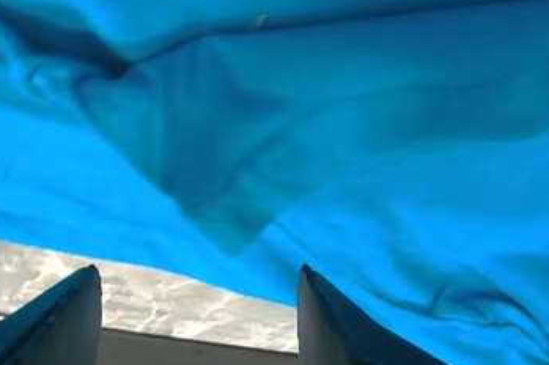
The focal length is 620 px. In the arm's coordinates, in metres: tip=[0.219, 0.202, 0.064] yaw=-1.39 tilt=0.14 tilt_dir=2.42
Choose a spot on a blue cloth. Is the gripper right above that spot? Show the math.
Blue cloth: at (400, 62)
Where the gripper would land: (216, 154)
Error right in the image ≈ 0.044 m
Error up in the image ≈ 0.031 m
Image right, in the arm's axes = (cos(yaw), sin(yaw)) = (cos(-1.39), sin(-1.39)) = (0.180, -0.984)
Image up, in the arm's axes = (-sin(yaw), cos(yaw)) = (0.984, 0.180)
Move = error right · image right + error up · image up = 0.044 · (0.180, -0.984) + 0.031 · (0.984, 0.180) = (0.038, -0.038) m
Goal = tip + move = (0.219, 0.202) + (0.038, -0.038) = (0.257, 0.164) m
Distance to move = √(0.038² + (-0.038)²) = 0.054 m
Lined up (within 0.02 m)? 0.054 ≥ 0.02, so no
